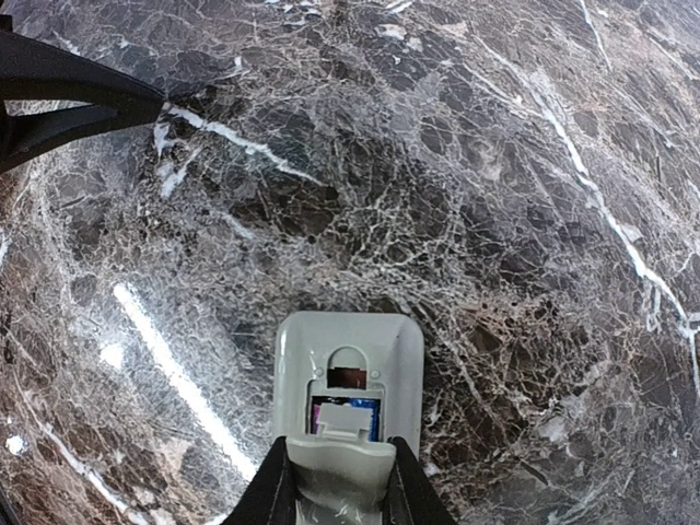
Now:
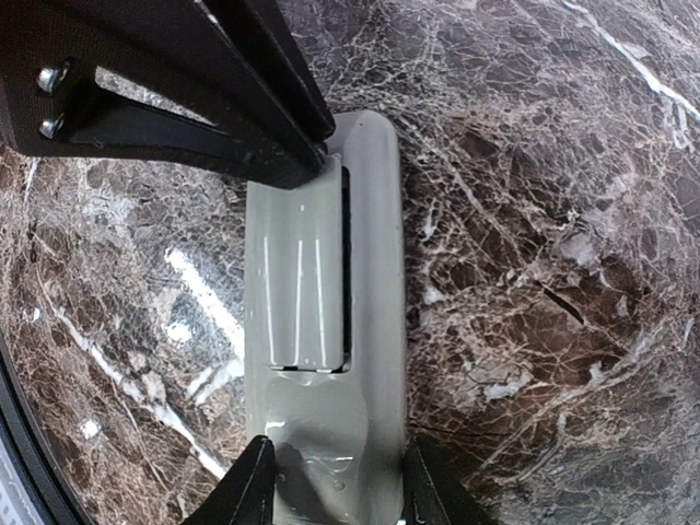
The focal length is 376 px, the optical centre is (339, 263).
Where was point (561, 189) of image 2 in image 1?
[547, 380]
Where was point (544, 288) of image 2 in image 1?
[521, 461]
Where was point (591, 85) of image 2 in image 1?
[588, 275]
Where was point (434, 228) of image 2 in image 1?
[439, 415]
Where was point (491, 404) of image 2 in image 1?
out of view
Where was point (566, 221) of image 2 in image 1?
[546, 407]
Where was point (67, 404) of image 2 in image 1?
[59, 516]
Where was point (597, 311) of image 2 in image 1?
[560, 475]
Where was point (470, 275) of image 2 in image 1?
[464, 454]
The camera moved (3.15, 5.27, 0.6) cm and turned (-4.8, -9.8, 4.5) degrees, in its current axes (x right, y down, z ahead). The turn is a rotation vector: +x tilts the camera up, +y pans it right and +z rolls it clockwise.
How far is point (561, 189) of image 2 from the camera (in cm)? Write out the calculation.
Same point in image 1: (547, 380)
Lens distortion: too large to triangulate
Estimated depth ≈ 10.8 cm
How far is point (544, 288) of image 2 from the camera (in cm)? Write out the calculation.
Same point in image 1: (521, 461)
Lens distortion: too large to triangulate
Estimated depth ≈ 10.5 cm
